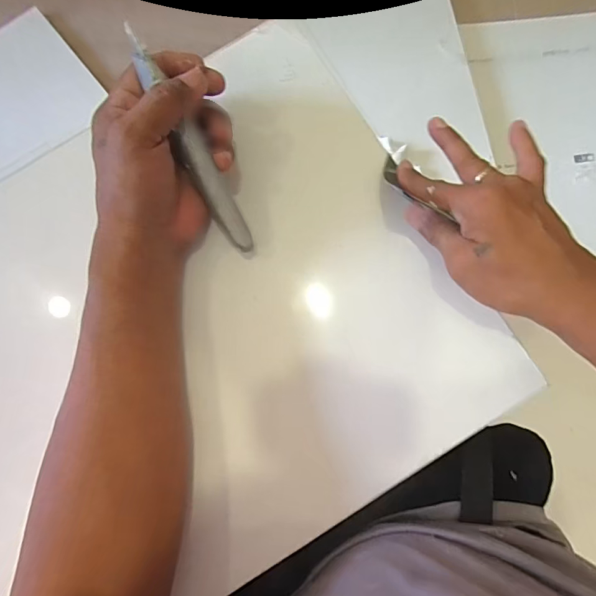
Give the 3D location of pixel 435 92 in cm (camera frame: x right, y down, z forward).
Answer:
(28.1, -42.2, 85.8)

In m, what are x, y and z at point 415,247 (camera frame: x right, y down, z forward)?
(0.092, -0.040, 0.328)

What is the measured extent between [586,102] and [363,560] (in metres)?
1.013

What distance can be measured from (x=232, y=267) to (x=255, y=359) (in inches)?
2.91

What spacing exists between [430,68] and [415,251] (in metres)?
0.721

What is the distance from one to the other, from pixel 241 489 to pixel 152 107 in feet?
0.862

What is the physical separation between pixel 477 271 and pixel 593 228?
0.781 metres

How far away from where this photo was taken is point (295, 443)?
1.003ft

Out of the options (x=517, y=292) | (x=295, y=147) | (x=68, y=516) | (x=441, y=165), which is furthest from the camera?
(x=441, y=165)

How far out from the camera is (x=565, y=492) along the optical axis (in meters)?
0.782

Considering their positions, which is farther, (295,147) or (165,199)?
(295,147)

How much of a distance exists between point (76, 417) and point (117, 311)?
0.068 meters

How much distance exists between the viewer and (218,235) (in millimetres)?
331

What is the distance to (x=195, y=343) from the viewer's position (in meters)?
0.320

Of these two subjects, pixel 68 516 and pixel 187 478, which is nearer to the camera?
pixel 68 516

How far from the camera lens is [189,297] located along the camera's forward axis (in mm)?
323

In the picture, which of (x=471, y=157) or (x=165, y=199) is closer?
(x=165, y=199)

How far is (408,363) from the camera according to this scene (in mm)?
318

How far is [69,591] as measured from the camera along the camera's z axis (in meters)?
0.220

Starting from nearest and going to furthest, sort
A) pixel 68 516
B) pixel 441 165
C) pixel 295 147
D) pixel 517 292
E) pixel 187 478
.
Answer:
pixel 68 516, pixel 517 292, pixel 187 478, pixel 295 147, pixel 441 165

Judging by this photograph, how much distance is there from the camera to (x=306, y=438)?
307 millimetres

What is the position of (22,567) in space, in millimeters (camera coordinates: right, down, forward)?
(-156, 153, 237)

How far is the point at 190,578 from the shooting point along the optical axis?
0.979 ft
